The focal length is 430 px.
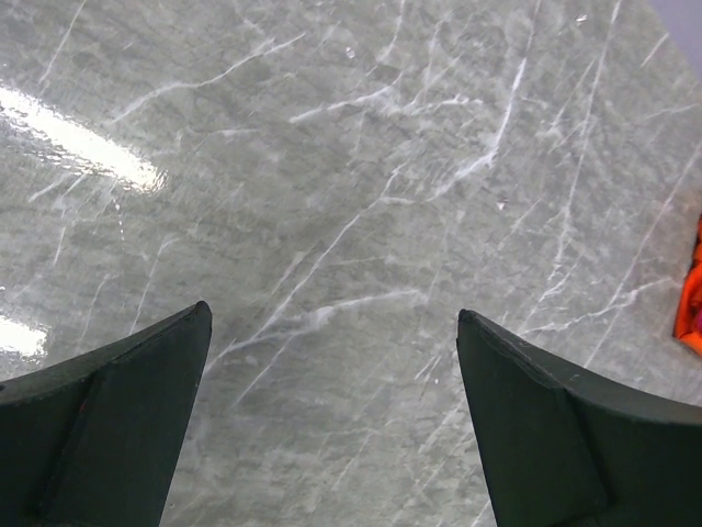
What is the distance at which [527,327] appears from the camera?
1.305 feet

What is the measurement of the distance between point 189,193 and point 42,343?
110 millimetres

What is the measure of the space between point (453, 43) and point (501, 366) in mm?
303

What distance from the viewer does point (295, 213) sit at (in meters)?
0.282

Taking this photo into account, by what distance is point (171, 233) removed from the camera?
247 millimetres

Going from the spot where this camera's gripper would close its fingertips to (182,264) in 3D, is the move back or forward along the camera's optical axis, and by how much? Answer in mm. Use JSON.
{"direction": "forward", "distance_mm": 102}

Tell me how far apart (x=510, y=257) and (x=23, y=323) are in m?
0.351

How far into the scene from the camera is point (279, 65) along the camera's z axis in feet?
0.880

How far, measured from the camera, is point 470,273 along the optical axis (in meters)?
0.358

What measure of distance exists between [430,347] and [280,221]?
0.160 metres

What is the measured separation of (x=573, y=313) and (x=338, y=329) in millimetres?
263

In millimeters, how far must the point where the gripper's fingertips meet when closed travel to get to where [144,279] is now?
145

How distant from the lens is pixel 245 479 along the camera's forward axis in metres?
0.281

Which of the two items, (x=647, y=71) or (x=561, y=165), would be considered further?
(x=647, y=71)

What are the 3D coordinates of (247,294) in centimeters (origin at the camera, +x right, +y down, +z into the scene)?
(-6.4, 1.8, 27.1)

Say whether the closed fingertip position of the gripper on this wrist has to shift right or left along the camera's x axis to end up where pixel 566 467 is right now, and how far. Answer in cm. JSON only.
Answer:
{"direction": "right", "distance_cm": 4.4}

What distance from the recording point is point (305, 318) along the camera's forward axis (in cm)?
29.2

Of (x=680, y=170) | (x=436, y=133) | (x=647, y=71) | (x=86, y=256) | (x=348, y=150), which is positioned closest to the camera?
(x=86, y=256)

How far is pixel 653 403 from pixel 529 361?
0.026 m

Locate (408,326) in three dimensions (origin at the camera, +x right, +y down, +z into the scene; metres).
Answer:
(0.046, 0.047, 0.333)

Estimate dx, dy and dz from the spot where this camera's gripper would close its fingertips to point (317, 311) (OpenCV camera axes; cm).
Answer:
(-1.6, 1.3, 14.6)

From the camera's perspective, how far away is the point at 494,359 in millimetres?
110

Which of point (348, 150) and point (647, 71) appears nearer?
point (348, 150)

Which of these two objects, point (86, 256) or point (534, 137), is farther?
point (534, 137)

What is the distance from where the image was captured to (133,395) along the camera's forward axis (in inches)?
3.87

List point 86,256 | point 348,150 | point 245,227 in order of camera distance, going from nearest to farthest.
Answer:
point 86,256, point 245,227, point 348,150

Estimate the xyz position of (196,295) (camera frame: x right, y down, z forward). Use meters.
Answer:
(-0.091, 0.018, 0.257)
